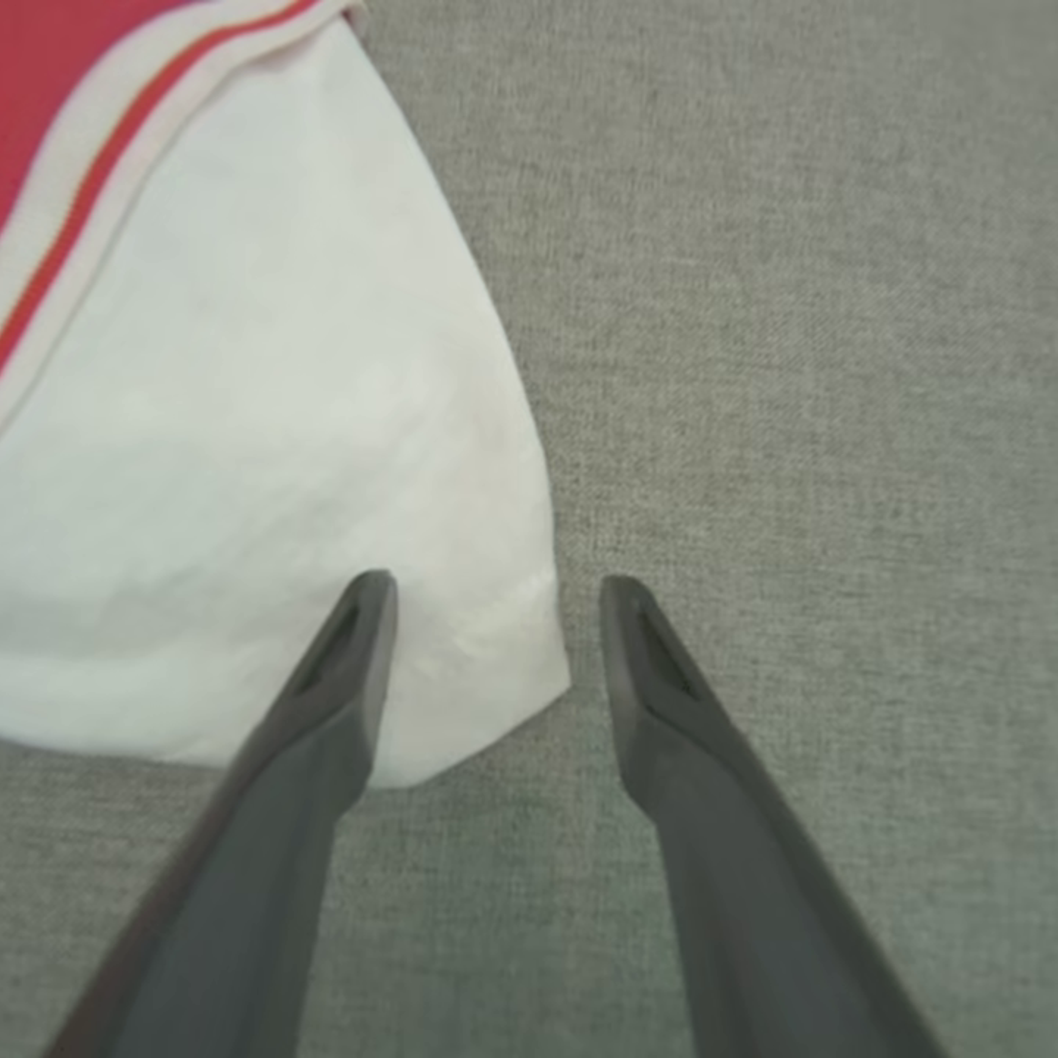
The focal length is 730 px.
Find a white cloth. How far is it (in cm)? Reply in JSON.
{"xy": [265, 443], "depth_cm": 12.1}
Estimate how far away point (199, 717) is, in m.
0.114
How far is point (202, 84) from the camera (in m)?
0.134
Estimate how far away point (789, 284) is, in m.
0.132
